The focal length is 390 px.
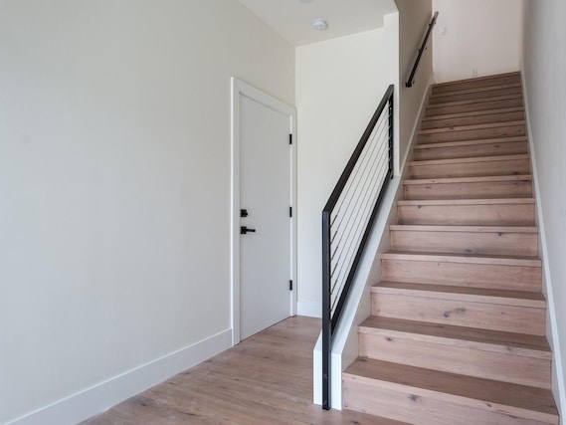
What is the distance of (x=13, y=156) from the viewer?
5.32 feet

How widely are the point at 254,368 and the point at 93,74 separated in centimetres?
197

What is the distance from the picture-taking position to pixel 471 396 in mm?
1666

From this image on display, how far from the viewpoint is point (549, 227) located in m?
1.90

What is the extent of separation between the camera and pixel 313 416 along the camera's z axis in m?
1.89

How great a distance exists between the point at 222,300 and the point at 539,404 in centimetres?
197

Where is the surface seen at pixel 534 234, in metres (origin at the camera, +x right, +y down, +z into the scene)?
(1.50, 0.13, 2.33)

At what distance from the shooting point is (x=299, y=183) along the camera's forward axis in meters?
3.90

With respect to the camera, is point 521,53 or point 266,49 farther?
point 521,53

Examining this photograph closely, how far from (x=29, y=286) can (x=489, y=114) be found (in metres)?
3.88

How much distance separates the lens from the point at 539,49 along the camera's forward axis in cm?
235

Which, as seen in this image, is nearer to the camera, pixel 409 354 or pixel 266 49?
pixel 409 354

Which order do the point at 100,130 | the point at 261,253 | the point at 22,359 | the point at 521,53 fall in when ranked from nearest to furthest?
the point at 22,359 < the point at 100,130 < the point at 261,253 < the point at 521,53

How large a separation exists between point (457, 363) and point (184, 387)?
1.49 metres

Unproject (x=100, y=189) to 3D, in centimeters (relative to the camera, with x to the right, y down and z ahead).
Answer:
(-94, -12, 199)

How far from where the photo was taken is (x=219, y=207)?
2.83 m

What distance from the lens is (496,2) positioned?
5.36 metres

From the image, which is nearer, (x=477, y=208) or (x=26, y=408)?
(x=26, y=408)

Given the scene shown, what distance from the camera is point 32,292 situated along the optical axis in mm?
1691

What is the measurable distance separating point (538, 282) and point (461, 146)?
158 cm

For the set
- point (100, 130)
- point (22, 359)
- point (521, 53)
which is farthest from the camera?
point (521, 53)

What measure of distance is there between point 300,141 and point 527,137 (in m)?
1.95

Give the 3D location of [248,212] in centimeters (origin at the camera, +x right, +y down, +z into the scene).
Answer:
(-29, 0, 318)
